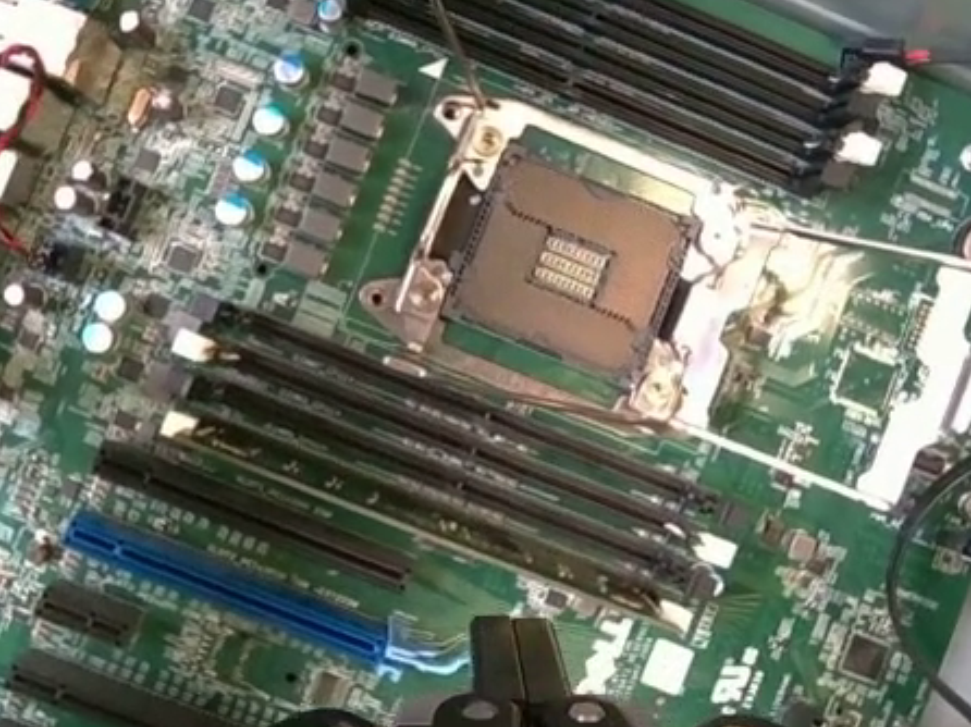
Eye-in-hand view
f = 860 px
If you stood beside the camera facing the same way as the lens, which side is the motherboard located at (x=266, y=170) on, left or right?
Left
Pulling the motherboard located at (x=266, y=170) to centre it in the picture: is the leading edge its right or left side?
Right
